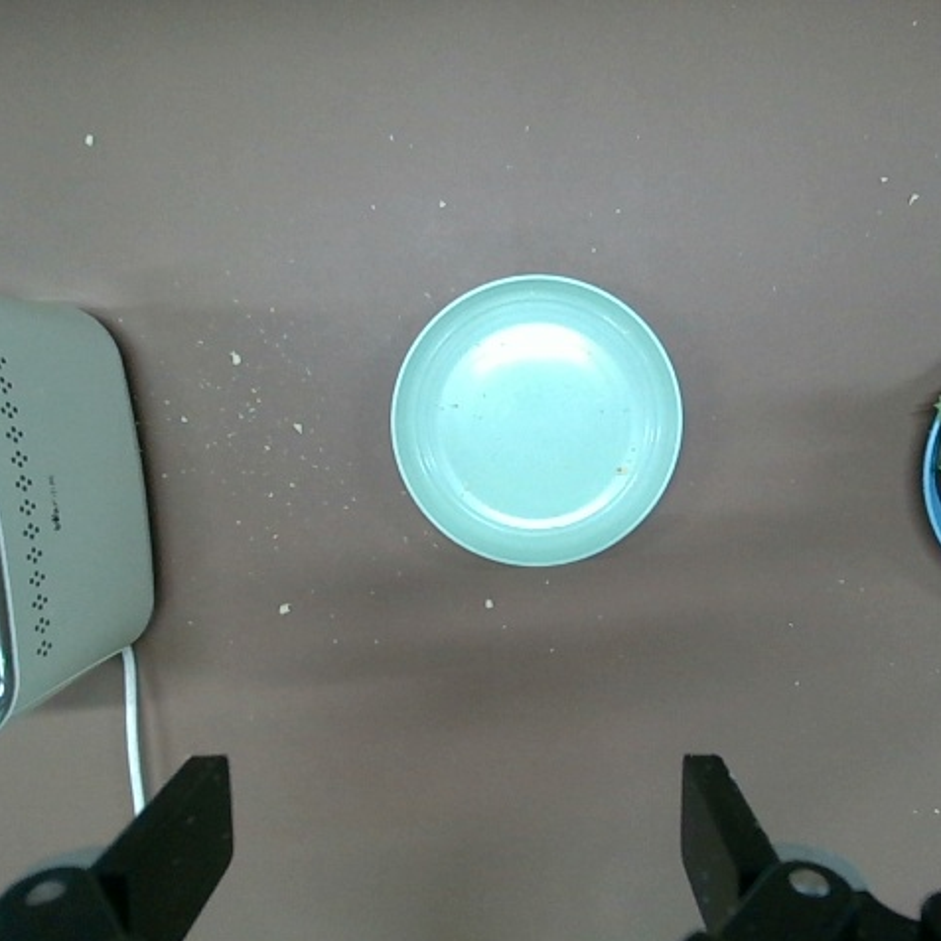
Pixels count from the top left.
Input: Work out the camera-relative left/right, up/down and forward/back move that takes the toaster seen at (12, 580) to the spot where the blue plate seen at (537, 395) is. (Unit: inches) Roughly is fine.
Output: right 11, then up 4, then forward 6
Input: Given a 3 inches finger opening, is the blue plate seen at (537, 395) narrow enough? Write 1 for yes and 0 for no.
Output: 0
